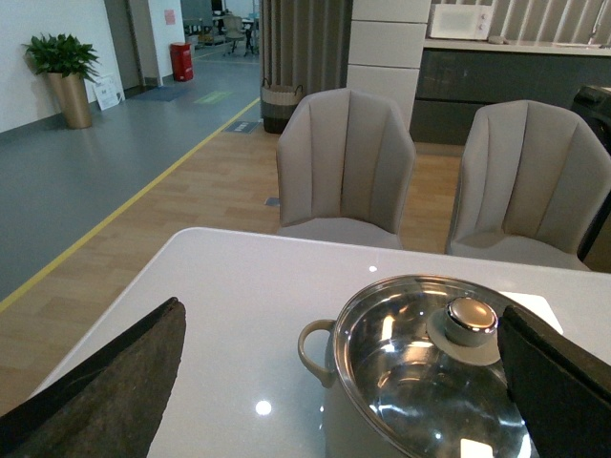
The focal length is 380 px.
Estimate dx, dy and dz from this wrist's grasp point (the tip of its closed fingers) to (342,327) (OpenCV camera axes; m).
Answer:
(0.030, 0.076, 0.298)

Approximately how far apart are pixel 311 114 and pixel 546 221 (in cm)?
92.6

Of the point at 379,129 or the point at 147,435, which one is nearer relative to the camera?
the point at 147,435

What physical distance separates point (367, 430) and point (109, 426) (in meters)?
0.285

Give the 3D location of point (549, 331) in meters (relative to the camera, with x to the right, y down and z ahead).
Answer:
(0.056, 0.022, 0.086)

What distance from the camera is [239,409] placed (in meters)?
0.475

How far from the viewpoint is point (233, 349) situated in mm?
559

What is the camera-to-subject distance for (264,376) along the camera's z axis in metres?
0.518

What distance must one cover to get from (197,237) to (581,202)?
1.243m

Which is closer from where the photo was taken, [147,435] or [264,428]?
[147,435]

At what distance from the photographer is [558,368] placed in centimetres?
7.8

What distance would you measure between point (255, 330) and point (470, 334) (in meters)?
0.349

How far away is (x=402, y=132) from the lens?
1.296 metres

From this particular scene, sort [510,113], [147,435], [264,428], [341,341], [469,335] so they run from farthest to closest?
1. [510,113]
2. [264,428]
3. [341,341]
4. [469,335]
5. [147,435]

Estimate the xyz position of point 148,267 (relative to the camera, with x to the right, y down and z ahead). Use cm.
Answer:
(-29.8, 6.3, 72.5)

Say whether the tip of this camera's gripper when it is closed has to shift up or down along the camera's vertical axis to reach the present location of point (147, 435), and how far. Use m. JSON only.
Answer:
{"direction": "down", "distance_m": 0.023}

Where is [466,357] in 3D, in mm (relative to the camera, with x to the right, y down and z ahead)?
(140, 107, 330)

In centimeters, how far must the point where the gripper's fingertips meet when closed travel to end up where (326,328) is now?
34.1

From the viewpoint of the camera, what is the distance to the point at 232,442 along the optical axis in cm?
44.0

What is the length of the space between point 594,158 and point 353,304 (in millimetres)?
1213

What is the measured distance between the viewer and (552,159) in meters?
1.282

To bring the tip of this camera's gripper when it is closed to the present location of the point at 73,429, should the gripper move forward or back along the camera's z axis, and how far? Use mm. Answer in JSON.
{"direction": "back", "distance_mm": 42}

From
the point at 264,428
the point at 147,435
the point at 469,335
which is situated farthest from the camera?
the point at 264,428

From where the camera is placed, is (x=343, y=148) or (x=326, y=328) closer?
(x=326, y=328)

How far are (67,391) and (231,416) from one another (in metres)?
0.449

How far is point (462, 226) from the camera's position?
4.420ft

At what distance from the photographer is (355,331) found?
40.9 centimetres
